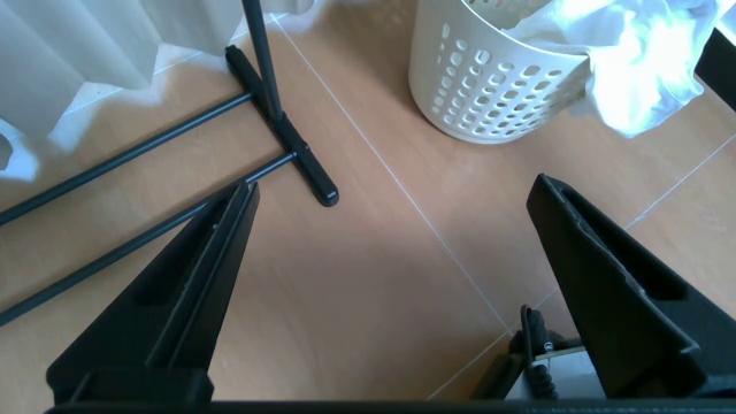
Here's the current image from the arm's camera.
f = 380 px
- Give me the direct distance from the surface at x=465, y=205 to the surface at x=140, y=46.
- 70.8 cm
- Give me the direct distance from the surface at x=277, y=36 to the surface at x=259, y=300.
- 59.6 cm
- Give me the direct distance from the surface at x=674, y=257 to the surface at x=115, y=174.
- 115.2 cm
